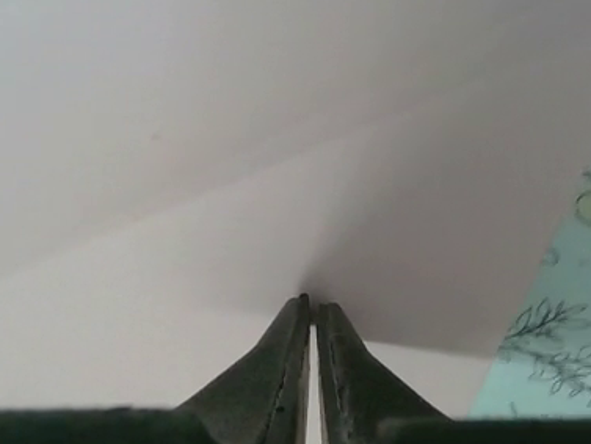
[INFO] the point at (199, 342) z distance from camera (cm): 16.3
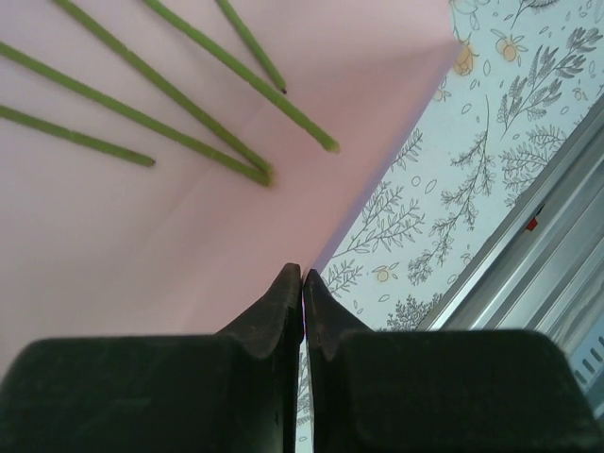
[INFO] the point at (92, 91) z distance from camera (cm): 17.5
